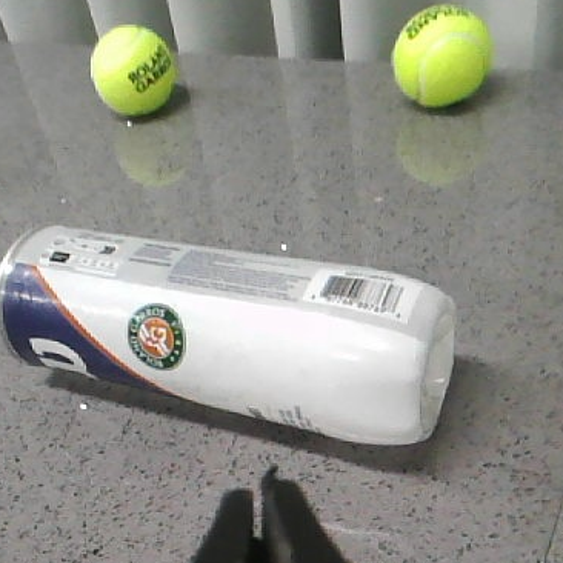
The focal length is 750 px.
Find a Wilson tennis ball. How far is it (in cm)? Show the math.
Position in the image: (443, 48)
Endpoints: (408, 22), (475, 89)
Apparent size = sqrt((475 - 408)^2 + (89 - 22)^2) = 95 px
True size ≈ 6.5 cm
Depth = focal length * true size / apparent size = 750 * 6.5 / 95 = 51.3 cm
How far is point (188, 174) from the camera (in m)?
0.545
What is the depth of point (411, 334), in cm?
27.7
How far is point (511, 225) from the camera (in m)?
0.429
